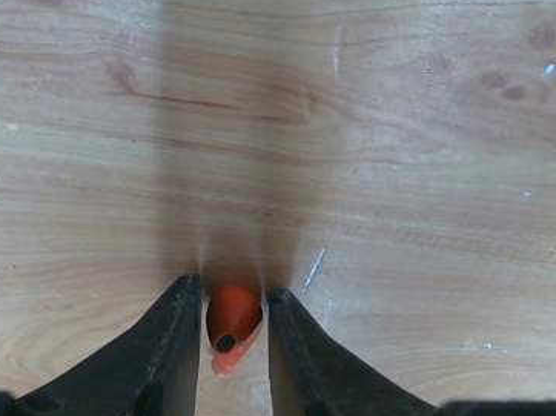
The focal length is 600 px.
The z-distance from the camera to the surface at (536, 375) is 16.9 cm.
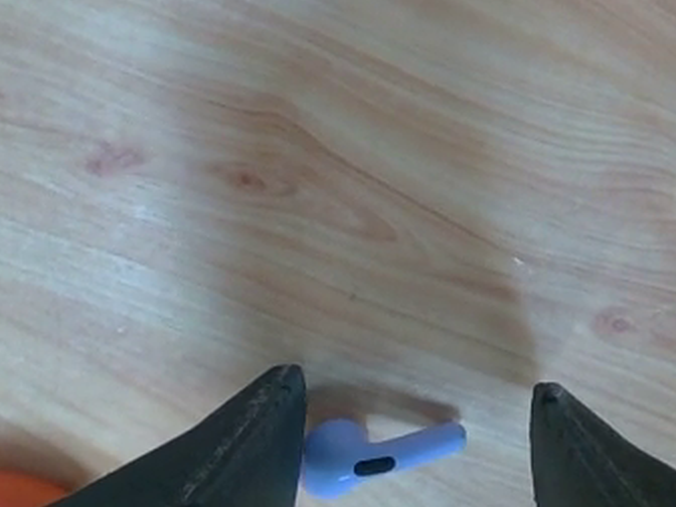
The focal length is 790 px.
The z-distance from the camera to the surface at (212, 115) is 13.5 cm.
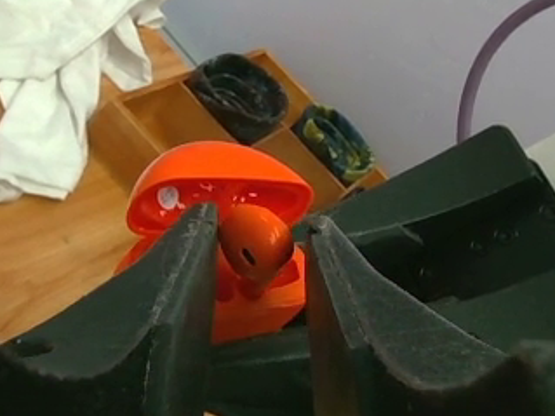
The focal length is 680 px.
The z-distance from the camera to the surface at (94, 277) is 45.6 cm.
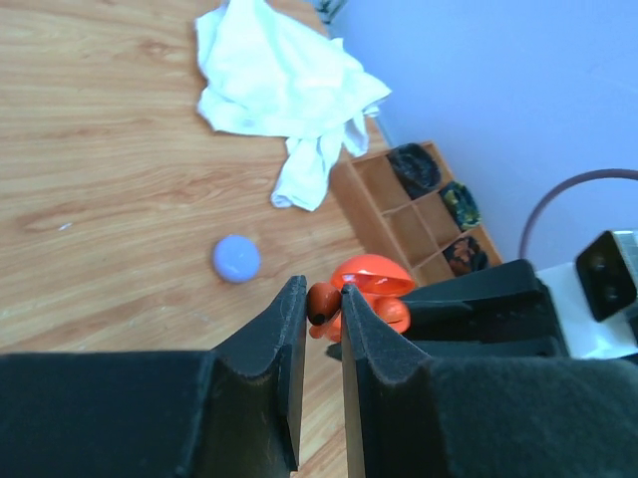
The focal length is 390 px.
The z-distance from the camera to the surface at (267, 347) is 8.3 cm.
